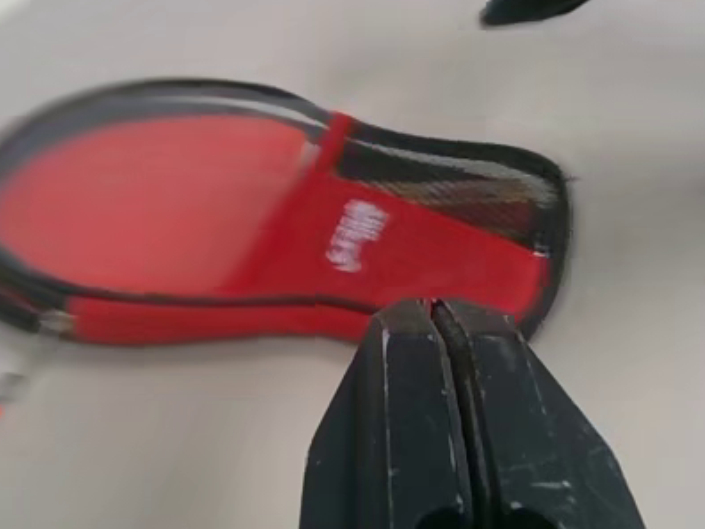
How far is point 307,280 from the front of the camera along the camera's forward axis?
288mm

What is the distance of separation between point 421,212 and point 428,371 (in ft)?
0.796

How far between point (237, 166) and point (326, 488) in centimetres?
31.7

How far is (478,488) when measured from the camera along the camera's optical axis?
6.2cm

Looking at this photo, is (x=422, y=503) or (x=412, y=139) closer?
(x=422, y=503)

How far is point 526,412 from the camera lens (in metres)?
0.069

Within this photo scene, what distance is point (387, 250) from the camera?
11.64 inches

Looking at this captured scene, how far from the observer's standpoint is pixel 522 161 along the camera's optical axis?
0.341 m

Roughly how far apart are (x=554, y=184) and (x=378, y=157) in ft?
0.285

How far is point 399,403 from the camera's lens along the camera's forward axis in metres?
0.069

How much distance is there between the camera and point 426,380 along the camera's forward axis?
7.2 cm

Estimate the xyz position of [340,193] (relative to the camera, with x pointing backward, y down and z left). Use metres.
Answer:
(-0.328, -0.033, 0.005)

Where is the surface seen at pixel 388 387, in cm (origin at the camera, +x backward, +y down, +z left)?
(-7.1, 1.2, -0.4)

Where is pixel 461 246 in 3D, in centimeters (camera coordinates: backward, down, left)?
(-29.4, -0.7, -4.6)

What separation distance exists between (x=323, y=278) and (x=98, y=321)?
3.55 inches

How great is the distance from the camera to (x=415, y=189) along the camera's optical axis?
32.9 cm

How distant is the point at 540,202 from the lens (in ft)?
1.043

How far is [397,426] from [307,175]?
286 mm
